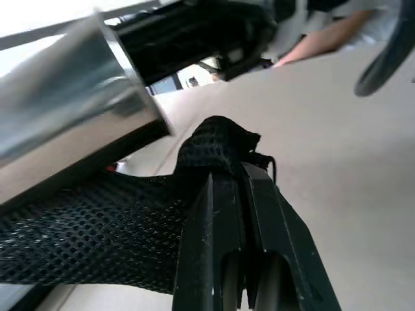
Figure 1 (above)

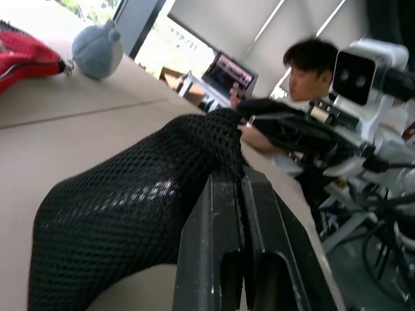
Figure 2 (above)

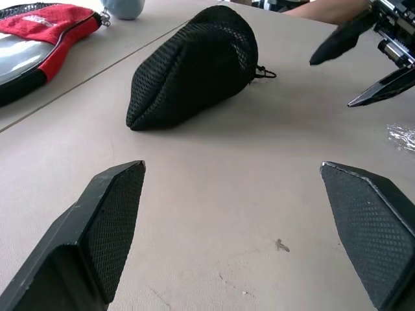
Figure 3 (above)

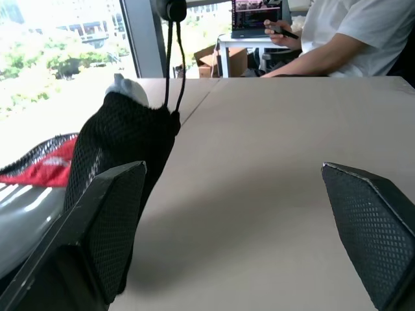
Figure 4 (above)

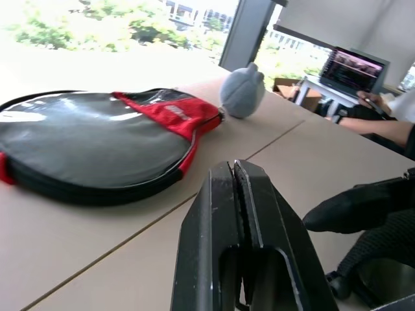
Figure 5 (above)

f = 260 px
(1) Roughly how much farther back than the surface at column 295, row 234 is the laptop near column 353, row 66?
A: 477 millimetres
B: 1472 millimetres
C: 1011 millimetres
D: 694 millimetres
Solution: C: 1011 millimetres
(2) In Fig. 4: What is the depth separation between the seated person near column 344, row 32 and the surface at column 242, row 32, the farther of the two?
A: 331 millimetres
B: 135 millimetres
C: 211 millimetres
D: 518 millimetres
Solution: A: 331 millimetres
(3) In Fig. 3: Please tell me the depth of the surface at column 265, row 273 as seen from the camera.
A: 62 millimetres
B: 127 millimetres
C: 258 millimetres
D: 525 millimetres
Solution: B: 127 millimetres
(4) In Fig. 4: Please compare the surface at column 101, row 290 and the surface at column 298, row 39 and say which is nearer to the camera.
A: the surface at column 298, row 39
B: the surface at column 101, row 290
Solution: B: the surface at column 101, row 290
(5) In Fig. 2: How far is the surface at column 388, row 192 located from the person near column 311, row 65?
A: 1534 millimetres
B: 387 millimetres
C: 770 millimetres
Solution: C: 770 millimetres
